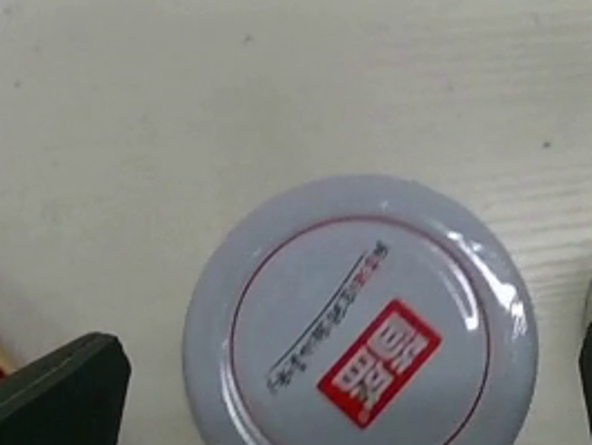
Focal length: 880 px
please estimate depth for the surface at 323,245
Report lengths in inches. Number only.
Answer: 6.0
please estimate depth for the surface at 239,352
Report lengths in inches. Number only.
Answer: 5.9
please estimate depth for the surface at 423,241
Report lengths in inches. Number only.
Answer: 5.9
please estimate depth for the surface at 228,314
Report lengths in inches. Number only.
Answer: 6.0
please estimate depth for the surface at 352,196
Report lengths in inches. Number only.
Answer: 6.0
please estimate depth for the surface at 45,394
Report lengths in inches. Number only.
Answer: 4.6
